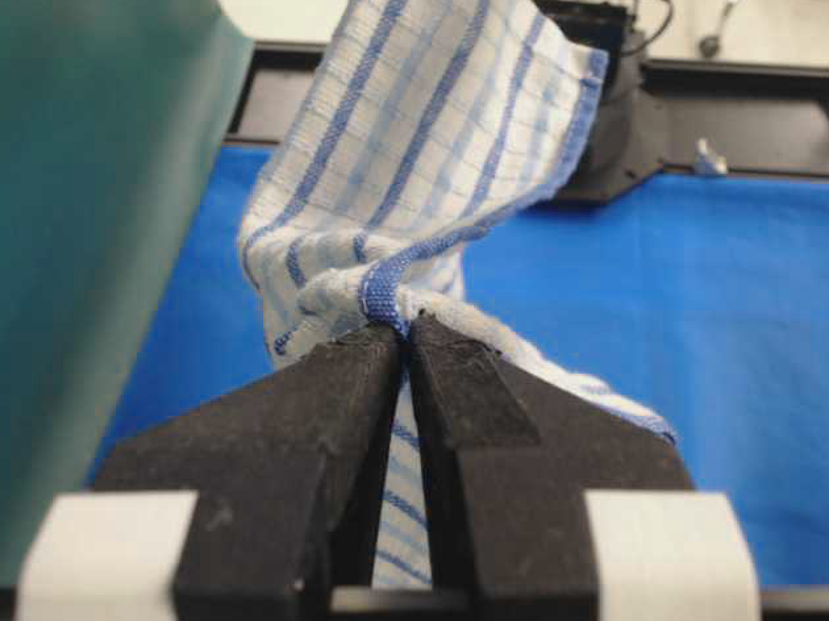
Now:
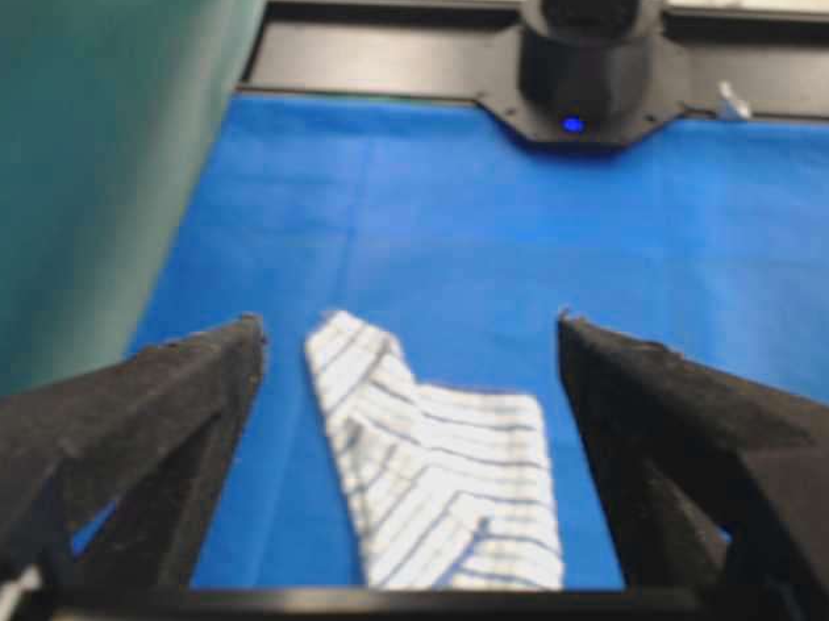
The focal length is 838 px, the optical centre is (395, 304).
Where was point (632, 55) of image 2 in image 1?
[611, 114]
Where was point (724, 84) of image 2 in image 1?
[702, 141]
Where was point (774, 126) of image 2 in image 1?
[750, 182]
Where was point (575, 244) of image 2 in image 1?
[557, 300]
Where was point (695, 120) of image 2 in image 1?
[674, 175]
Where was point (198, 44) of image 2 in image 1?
[187, 99]
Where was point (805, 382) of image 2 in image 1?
[780, 441]
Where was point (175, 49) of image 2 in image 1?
[165, 107]
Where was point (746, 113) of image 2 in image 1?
[723, 169]
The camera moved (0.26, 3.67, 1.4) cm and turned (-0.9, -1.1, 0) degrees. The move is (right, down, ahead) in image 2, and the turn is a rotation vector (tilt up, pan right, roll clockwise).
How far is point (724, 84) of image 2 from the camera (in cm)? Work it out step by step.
In image 1: (702, 141)
Lens distortion: small
Without the rotation = (702, 141) rotated by (0.9, 1.1, 0) degrees = (721, 126)
Disparity in y = 126 - 84 = 42 px
Pixels from centre = 126 - 304 = -178 px
Depth = (focal length * move down - pixels from centre * move ahead) / disparity = (838 * 3.67 - (-178) * 1.4) / 42 = (3075.46 - (-249.2)) / 42 = 3324.66 / 42 = 79.2 cm
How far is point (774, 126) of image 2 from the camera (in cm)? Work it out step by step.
In image 1: (750, 182)
Lens distortion: small
Without the rotation = (750, 182) rotated by (0.9, 1.1, 0) degrees = (770, 167)
Disparity in y = 167 - 126 = 41 px
Pixels from centre = 167 - 304 = -137 px
Depth = (focal length * move down - pixels from centre * move ahead) / disparity = (838 * 3.67 - (-137) * 1.4) / 41 = (3075.46 - (-191.8)) / 41 = 3267.26 / 41 = 79.7 cm
